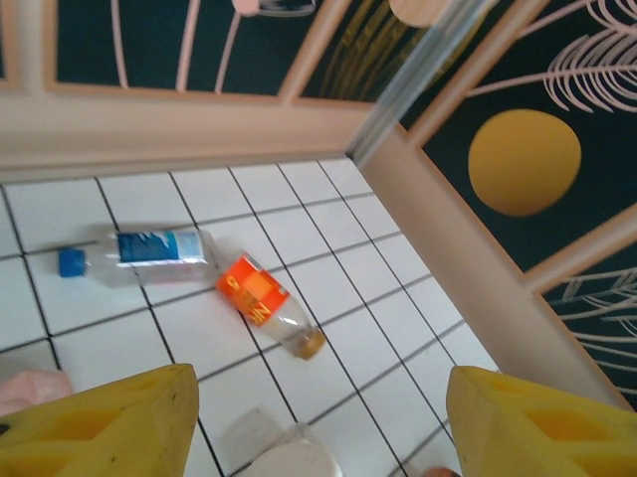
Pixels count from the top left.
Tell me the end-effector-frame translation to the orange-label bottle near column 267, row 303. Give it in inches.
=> 2.4 to the left, then 7.9 down, then 12.4 forward
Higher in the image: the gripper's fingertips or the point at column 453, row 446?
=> The gripper's fingertips.
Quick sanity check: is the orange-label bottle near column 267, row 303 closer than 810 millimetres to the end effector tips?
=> Yes.
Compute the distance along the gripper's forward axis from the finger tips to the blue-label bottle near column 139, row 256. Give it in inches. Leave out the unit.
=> 11.8
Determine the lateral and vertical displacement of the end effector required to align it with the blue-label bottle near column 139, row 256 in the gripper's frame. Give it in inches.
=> 7.6 to the left, then 5.1 down
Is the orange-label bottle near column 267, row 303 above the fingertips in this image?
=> Yes.
